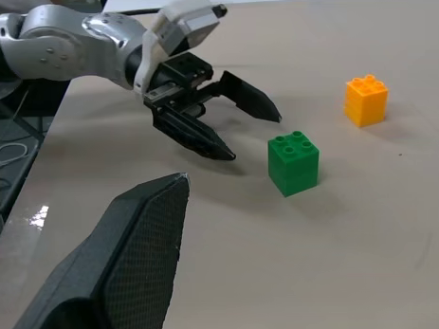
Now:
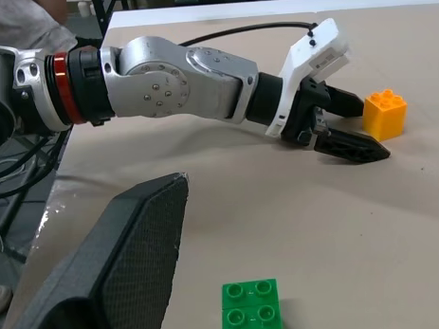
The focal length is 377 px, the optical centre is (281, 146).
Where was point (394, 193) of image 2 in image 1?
[369, 178]
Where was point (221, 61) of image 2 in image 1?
moved
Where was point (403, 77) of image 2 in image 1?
[392, 64]
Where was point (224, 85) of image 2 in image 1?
moved
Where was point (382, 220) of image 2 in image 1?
[354, 203]
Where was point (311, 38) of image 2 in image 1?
moved
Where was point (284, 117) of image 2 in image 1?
moved
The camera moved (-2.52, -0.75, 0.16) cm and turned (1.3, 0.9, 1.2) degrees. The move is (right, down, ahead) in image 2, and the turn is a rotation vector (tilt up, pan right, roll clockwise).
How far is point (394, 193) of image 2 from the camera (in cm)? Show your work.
Match in image 1: (369, 178)
Lens distortion: small
Corrected for the turn = (369, 178) rotated by (-1.3, -0.9, -1.2) degrees = (364, 185)
Disparity in x = 364 - 394 = -30 px
Pixels from centre = 364 - 281 = 83 px
Depth = (focal length * move right - pixels from centre * move ahead) / disparity = (377 * (-2.52) - 83 * 0.16) / (-30) = (-950.04 - 13.28) / (-30) = -963.32 / (-30) = 32.1 cm
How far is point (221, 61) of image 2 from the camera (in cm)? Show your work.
Match in image 1: it moved, so can't triangulate
Depth ≈ 31.9 cm
